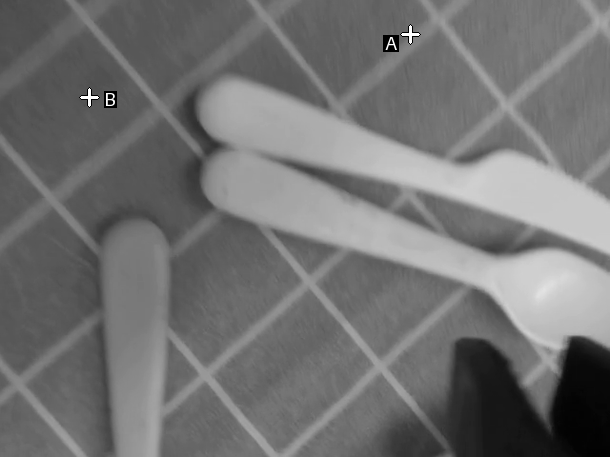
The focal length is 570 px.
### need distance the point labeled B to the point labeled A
~4.9 inches

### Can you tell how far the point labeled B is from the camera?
~8.5 inches

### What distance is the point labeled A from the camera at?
~8.9 inches

